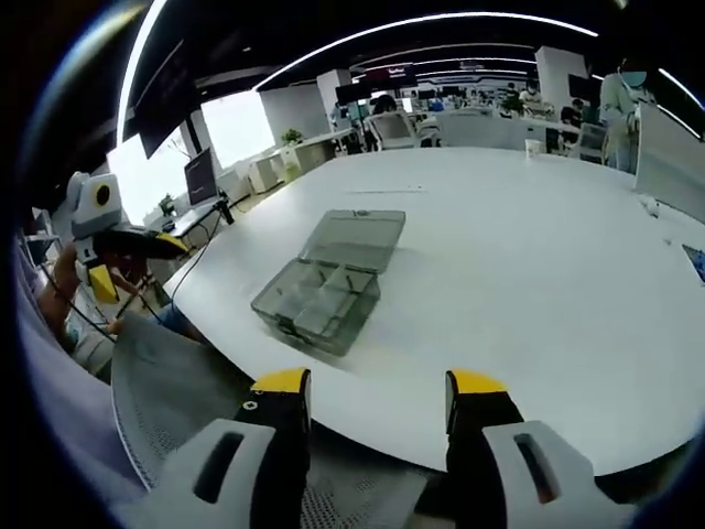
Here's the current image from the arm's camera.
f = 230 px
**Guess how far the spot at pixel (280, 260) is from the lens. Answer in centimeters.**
49.1 centimeters or so.

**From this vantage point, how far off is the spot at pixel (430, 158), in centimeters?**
I'd estimate 89.5 centimeters.

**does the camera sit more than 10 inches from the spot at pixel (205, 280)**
yes

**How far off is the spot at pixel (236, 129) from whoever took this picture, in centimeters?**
Depth: 382.2 centimeters.

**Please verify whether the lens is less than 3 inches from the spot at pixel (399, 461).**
no

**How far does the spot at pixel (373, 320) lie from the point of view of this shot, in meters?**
Roughly 0.306 meters.

